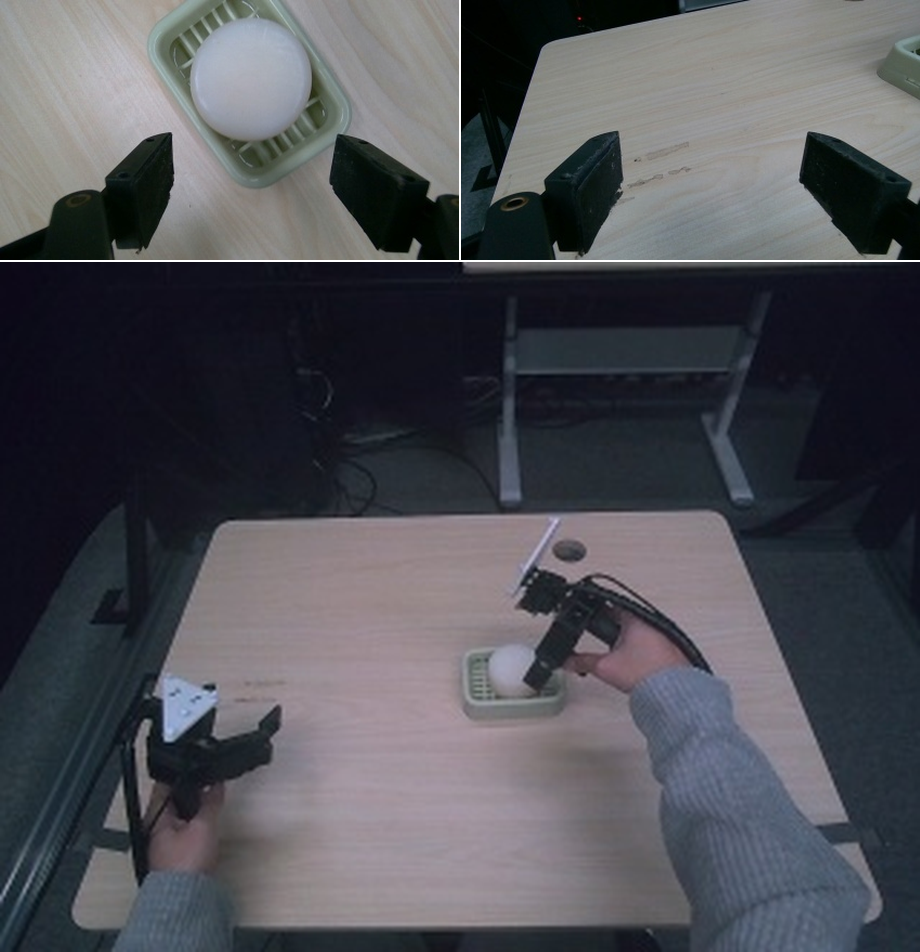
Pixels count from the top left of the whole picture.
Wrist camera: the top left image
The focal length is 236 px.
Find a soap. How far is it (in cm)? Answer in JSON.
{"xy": [250, 79], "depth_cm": 12.1}
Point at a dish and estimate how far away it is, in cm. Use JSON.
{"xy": [330, 117], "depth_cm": 14.7}
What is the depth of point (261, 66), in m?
0.121
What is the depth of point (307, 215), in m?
0.176
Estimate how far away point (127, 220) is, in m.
0.066
